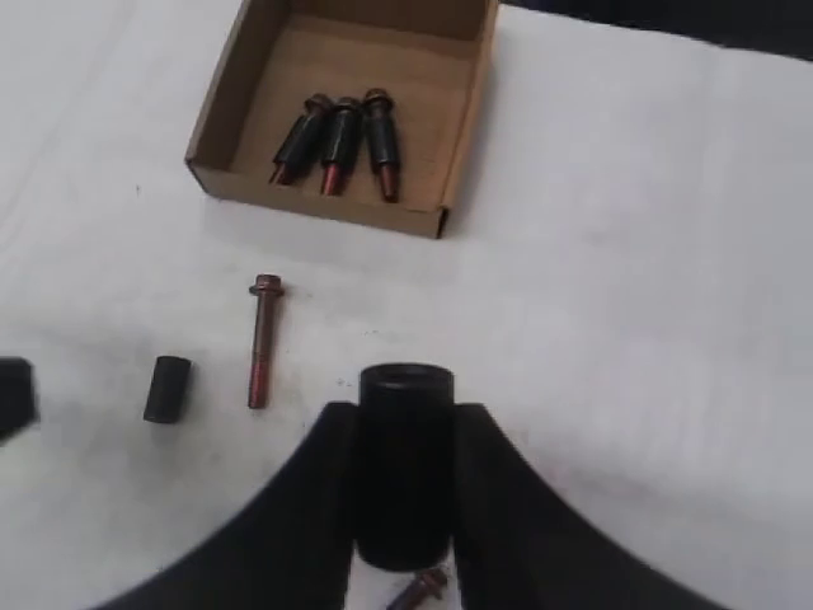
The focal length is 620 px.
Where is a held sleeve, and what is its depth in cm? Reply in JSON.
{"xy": [404, 464], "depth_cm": 10.6}
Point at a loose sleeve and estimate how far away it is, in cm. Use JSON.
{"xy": [167, 390], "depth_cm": 33.3}
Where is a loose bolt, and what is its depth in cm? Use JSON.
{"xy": [261, 345], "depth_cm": 34.8}
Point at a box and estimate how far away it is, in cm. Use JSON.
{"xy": [464, 127], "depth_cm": 36.2}
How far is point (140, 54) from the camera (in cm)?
42.8
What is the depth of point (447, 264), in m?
0.375
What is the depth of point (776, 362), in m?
0.354
